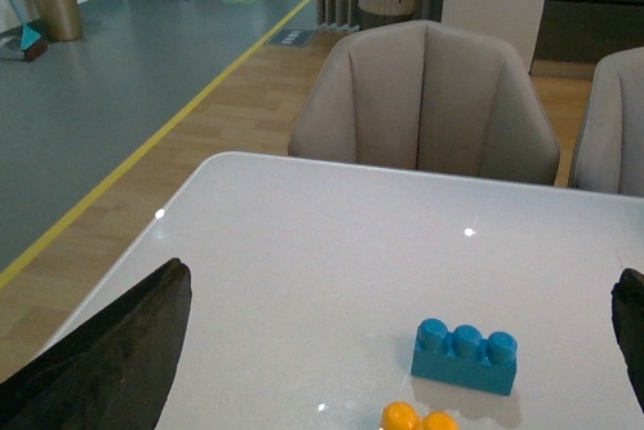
**What length does the blue plastic brick have, in mm?**
91 mm.

**I want to know how far the blue plastic brick is from the camera. Use mm.**
465 mm.

